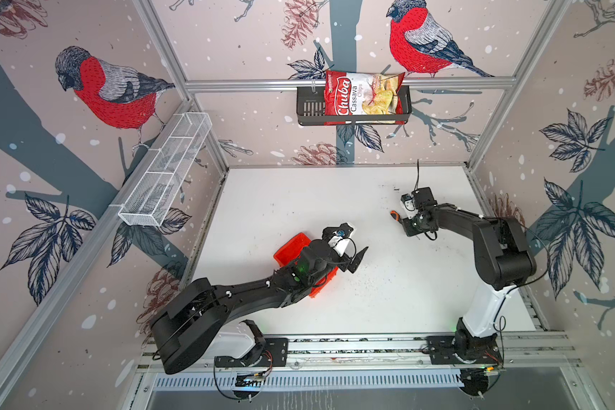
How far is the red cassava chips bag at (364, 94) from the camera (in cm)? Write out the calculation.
Physical size ≈ 13.5 cm
Edge pixels: (364, 115), (365, 73)
Size in the image = √((365 − 364)² + (115 − 73)²) = 42 px
Focal length ≈ 260 px
Depth = focal length × physical size ÷ size in the image = 260 × 13.5 ÷ 42 = 83.6 cm
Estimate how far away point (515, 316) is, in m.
0.82
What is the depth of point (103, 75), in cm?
64.6
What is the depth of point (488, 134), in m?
1.11
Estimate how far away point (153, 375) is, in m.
0.72
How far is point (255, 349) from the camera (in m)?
0.65
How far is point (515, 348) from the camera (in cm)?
77.0
